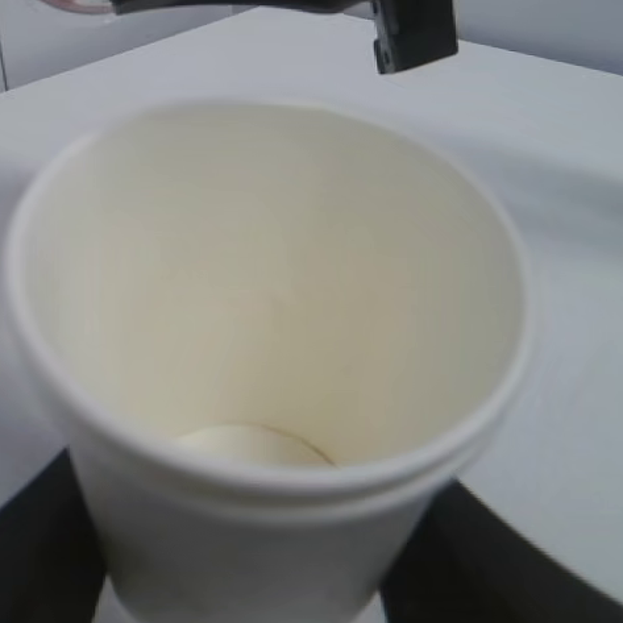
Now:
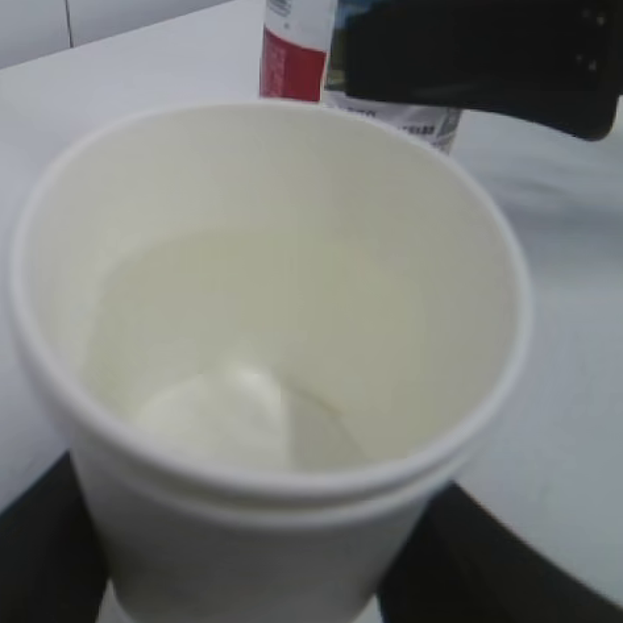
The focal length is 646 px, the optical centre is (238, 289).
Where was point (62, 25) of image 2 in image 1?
out of view
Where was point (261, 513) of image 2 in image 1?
moved
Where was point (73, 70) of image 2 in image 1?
[6, 119]
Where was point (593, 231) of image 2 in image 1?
hidden
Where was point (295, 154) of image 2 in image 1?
[187, 278]
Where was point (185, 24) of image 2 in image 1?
[120, 66]
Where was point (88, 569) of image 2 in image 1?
on the gripper
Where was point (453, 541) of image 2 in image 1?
on the gripper
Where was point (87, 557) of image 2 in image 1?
on the gripper
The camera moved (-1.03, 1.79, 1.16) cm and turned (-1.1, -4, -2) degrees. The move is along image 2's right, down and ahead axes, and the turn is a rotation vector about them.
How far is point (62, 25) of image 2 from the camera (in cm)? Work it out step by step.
Match in image 1: out of view, so can't triangulate
Depth by eye ≈ 50.7 cm
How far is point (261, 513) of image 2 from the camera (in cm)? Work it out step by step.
Match in image 1: it moved, so can't triangulate
Depth by eye ≈ 6.6 cm
